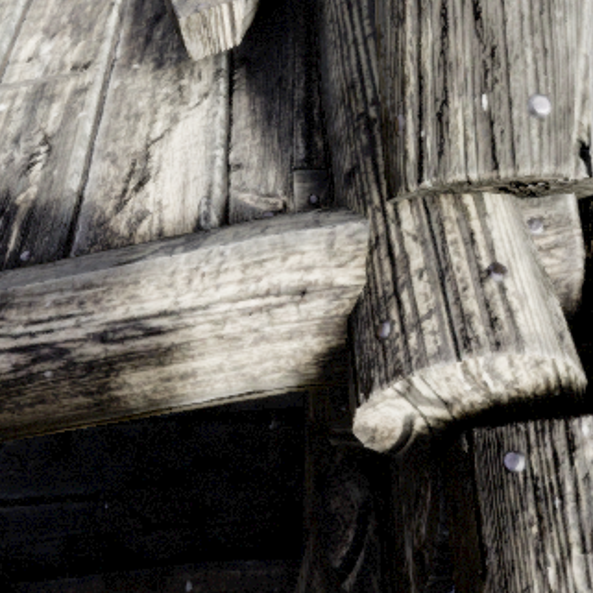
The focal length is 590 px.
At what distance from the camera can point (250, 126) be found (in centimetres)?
168

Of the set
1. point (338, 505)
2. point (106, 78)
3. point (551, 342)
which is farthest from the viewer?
point (106, 78)

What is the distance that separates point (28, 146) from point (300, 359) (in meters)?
1.19

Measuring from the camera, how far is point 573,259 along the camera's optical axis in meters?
1.10

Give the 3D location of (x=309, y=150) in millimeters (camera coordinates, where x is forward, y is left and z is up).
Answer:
(1574, -39, 389)

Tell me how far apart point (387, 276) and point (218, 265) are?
36 cm

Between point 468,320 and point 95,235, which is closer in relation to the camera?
point 468,320

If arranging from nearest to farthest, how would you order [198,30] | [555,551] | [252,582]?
1. [555,551]
2. [198,30]
3. [252,582]

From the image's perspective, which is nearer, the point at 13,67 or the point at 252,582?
the point at 13,67

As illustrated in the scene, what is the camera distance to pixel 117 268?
4.23 ft

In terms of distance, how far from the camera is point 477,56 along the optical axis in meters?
0.99

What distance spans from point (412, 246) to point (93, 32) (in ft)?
5.48

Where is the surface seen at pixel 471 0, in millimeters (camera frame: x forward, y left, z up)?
(992, -302, 505)

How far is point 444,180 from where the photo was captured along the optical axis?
1012 millimetres

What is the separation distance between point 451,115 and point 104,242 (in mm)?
961

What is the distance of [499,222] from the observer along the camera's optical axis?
3.49 feet

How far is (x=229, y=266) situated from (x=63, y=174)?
81 cm

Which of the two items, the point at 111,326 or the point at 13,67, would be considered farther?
the point at 13,67

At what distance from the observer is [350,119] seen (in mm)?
1405

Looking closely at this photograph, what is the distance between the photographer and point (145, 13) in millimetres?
2164

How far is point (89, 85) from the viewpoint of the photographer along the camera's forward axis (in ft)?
6.51

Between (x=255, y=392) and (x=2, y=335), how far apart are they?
551mm

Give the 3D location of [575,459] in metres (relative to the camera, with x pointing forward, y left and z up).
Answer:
(0.88, -0.43, -0.25)
